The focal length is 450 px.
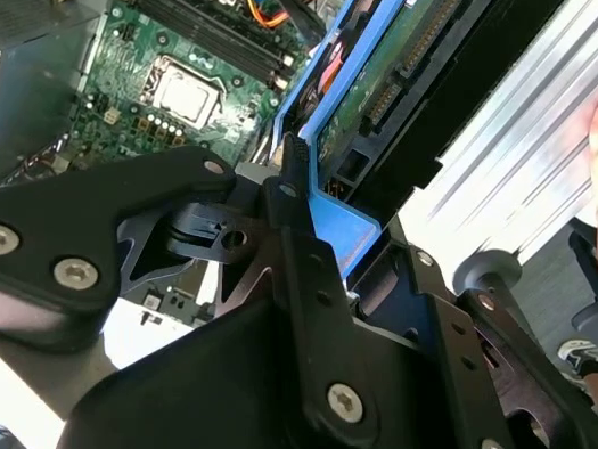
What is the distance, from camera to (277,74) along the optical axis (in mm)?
401

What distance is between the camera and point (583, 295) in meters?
1.577

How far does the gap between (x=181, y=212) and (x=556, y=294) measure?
1.767 m

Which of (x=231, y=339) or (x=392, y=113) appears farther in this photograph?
(x=392, y=113)

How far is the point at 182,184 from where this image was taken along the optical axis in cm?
10.0

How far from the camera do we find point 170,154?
0.352 ft

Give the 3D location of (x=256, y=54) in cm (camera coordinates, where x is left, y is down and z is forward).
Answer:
(3.7, -15.0, 39.4)

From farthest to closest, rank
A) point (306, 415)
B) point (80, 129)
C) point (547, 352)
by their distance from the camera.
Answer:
point (547, 352), point (80, 129), point (306, 415)

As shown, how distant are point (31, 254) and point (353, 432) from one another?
0.177ft

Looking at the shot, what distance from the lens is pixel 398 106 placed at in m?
0.128

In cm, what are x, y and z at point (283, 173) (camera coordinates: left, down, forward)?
(0.5, -1.5, 13.0)

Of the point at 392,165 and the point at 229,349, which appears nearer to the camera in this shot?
the point at 229,349

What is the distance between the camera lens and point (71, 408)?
6.3 cm

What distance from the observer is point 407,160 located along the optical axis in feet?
0.441

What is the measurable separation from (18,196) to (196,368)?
4.2 cm

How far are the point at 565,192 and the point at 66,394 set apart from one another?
1.760ft

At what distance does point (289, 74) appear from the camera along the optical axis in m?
0.399

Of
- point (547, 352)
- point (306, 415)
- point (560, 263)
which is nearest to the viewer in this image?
point (306, 415)

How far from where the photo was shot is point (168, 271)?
0.110m

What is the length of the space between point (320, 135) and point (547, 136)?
0.385 meters

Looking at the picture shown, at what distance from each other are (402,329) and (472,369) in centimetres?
2.3

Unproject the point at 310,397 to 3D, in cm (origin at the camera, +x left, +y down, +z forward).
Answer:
(-0.2, 2.4, 6.4)

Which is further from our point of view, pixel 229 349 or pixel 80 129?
pixel 80 129
